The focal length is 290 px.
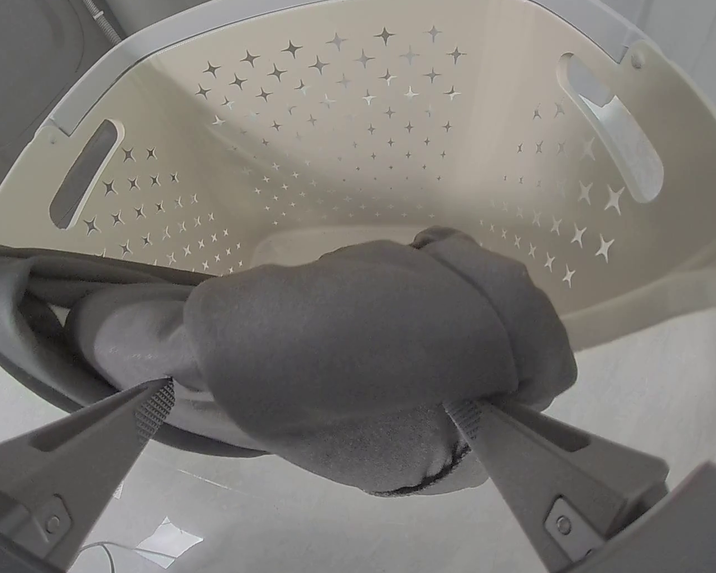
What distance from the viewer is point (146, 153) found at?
8.46 inches

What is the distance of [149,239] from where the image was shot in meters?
0.238

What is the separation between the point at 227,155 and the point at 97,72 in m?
0.174

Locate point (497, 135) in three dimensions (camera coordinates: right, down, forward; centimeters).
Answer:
(14.0, -13.8, 24.8)

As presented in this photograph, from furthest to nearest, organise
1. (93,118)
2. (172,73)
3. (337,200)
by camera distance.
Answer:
(337,200)
(172,73)
(93,118)

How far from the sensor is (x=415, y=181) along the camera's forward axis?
1.151 ft

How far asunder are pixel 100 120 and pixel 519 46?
1.157 feet

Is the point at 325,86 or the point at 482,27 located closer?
the point at 482,27

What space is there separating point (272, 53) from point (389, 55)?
10.4 centimetres

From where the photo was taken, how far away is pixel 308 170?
33.6cm

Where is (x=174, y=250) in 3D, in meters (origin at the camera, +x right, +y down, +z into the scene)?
(-0.199, -0.035, 0.276)

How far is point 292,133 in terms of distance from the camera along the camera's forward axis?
0.283 m

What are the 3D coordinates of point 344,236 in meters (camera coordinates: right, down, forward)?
(-0.019, -0.077, 0.448)

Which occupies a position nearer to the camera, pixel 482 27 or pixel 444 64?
pixel 482 27

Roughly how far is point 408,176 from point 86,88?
0.353 m

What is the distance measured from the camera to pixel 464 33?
7.06 inches

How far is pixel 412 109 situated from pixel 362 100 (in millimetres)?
51

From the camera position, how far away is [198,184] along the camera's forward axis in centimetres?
29.7

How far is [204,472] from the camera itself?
346 mm

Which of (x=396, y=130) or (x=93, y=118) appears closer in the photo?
(x=93, y=118)

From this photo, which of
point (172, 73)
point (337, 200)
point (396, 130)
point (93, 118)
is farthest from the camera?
point (337, 200)

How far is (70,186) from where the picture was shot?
145 millimetres

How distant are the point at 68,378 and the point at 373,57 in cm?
30.2
